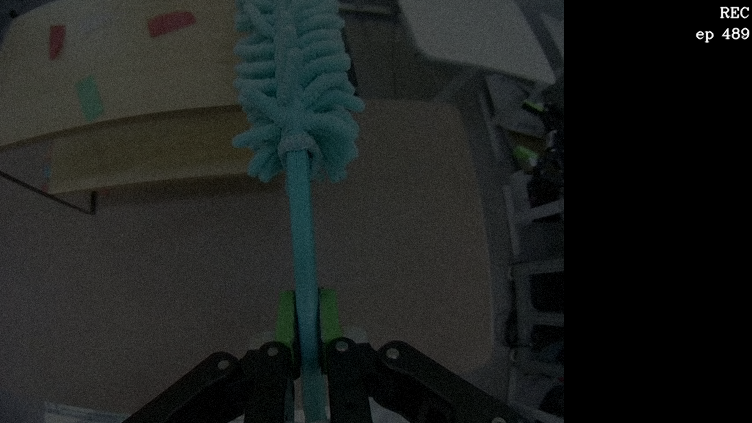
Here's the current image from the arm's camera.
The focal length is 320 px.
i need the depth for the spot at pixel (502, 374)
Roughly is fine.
About 148 cm

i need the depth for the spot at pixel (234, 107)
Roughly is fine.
About 24 cm

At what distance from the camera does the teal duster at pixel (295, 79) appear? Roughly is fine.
About 13 cm

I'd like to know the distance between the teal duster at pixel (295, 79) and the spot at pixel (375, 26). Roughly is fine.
About 197 cm

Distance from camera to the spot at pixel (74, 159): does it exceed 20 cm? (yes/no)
Yes

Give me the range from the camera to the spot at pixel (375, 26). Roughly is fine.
About 167 cm

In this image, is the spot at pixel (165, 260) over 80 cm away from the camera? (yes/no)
No

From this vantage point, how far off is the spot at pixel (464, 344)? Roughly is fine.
About 57 cm

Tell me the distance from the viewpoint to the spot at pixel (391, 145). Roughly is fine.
About 62 cm

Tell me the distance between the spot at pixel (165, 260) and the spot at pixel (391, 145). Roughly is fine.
About 49 cm

